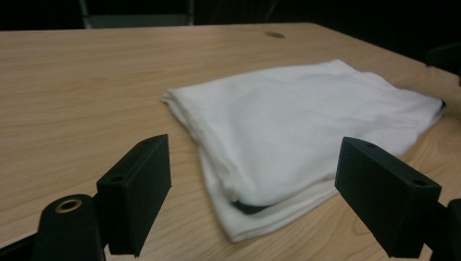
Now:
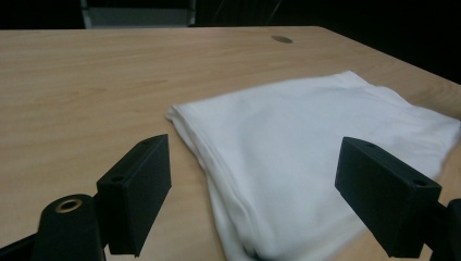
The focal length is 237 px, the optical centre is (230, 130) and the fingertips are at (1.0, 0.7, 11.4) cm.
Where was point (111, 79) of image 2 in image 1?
[111, 70]
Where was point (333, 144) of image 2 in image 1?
[318, 121]
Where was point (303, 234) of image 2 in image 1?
[284, 190]
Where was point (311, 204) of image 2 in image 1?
[293, 168]
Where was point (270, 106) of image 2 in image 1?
[260, 89]
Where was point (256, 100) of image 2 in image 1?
[247, 85]
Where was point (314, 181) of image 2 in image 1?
[298, 150]
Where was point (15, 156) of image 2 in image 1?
[27, 132]
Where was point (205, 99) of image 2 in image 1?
[198, 84]
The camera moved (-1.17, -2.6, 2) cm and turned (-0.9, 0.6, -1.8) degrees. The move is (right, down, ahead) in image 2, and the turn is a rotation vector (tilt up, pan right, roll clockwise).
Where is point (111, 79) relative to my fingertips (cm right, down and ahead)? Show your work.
Match in image 1: (111, 70)
Lens distortion: small
With the camera's turn undone = (111, 70) rotated by (0.9, -0.6, 1.8) degrees = (109, 62)
Parallax in y = 62 − 79 = -17 px
Pixels from centre = 62 − 130 = -68 px
Depth = (focal length × move down − pixels from centre × move ahead) / parallax = (237 × (-2.6) − (-68) × 2) / (-17) = (-616.2 − (-136)) / (-17) = -480.2 / (-17) = 28.2 cm
Right of the camera = (x − centre x) × depth / focal length = (111 − 230) × 28.2 / 237 = -14.2 cm
Down from the camera = (y − centre y) × depth / focal length = (79 − 130) × 28.2 / 237 = -6.1 cm
Offset = (right, down, depth) − fingertips = (-14.2, -6.1, 28.2) − (1.0, 0.7, 11.4) = (-15.2, -6.8, 16.8) cm
Would the fingertips close on that exact spot? no
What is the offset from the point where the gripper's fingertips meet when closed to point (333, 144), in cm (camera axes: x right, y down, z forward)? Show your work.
Match in image 1: (318, 121)
Lens distortion: small
With the camera's turn undone = (318, 121) rotated by (0.9, -0.6, 1.8) degrees = (316, 120)
Parallax in y = 120 − 144 = -24 px
Pixels from centre = 120 − 130 = -10 px
Depth = (focal length × move down − pixels from centre × move ahead) / parallax = (237 × (-2.6) − (-10) × 2) / (-24) = (-616.2 − (-20)) / (-24) = -596.2 / (-24) = 24.8 cm
Right of the camera = (x − centre x) × depth / focal length = (333 − 230) × 24.8 / 237 = 10.8 cm
Down from the camera = (y − centre y) × depth / focal length = (144 − 130) × 24.8 / 237 = 1.5 cm
Offset = (right, down, depth) − fingertips = (10.8, 1.5, 24.8) − (1.0, 0.7, 11.4) = (9.8, 0.8, 13.4) cm
Would the fingertips close on that exact spot? no
